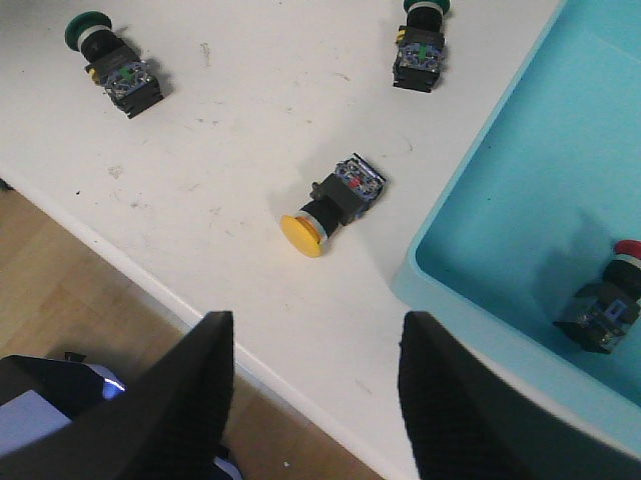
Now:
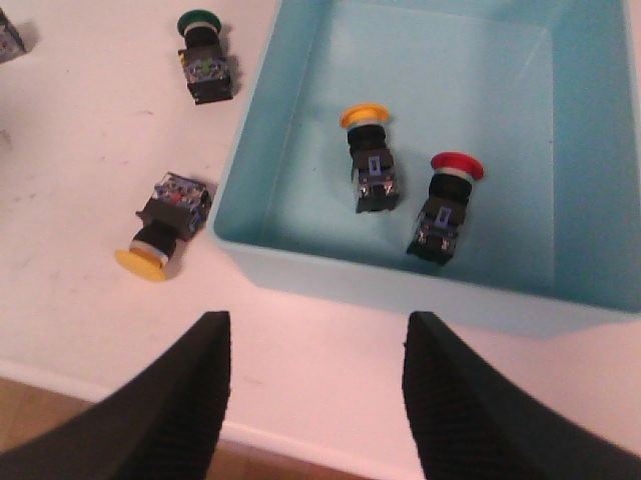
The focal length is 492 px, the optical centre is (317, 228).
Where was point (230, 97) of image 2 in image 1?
[429, 90]
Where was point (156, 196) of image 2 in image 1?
[337, 174]
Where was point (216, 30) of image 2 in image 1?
[442, 15]
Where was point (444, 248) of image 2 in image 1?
[603, 341]
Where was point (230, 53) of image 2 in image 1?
[445, 43]
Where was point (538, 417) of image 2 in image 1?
on the gripper
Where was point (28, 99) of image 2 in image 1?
[235, 20]
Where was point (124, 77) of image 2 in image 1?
[332, 30]
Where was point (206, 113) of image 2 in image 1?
[400, 98]
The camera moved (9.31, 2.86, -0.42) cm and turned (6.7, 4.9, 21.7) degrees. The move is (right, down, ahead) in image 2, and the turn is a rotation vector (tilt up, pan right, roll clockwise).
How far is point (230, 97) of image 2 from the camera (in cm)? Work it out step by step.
Match in image 1: (429, 90)
Lens distortion: small
Corrected for the turn = (429, 90) rotated by (-6.7, -4.9, -21.7) degrees = (338, 128)
Parallax in x = 338 - 230 = 108 px
Pixels from centre = 338 - 317 = 21 px
Depth = (focal length · move right - pixels from centre · move ahead) / parallax = (492 · 9.31 - 21 · (-0.42)) / 108 = (4580.52 - (-8.82)) / 108 = 4589.34 / 108 = 42.5 cm
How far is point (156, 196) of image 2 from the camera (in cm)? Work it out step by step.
Match in image 1: (337, 174)
Lens distortion: small
Corrected for the turn = (337, 174) rotated by (-6.7, -4.9, -21.7) degrees = (285, 235)
Parallax in x = 285 - 156 = 129 px
Pixels from centre = 285 - 317 = -32 px
Depth = (focal length · move right - pixels from centre · move ahead) / parallax = (492 · 9.31 - (-32) · (-0.42)) / 129 = (4580.52 - 13.44) / 129 = 4567.08 / 129 = 35.4 cm
